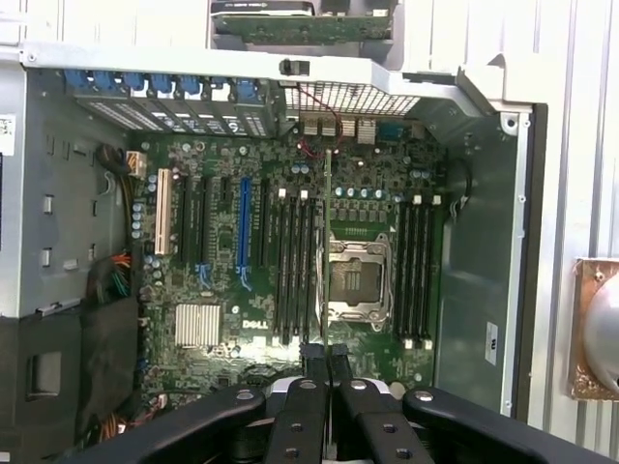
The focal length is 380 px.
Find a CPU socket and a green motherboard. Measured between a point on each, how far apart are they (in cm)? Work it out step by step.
CPU socket: pixel (360, 268), depth ≈ 39.6 cm
Green motherboard: pixel (248, 217), depth ≈ 39.1 cm
Gap across the image ≈ 12.7 cm
Depth gap = 39.6 - 39.1 = 0.5 cm
Total distance = √(gap across the image² + depth gap²) = √(12.7² + 0.5²) = 12.7 cm
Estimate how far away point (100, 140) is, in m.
0.338
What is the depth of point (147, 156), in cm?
39.4
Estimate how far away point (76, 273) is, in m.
0.313
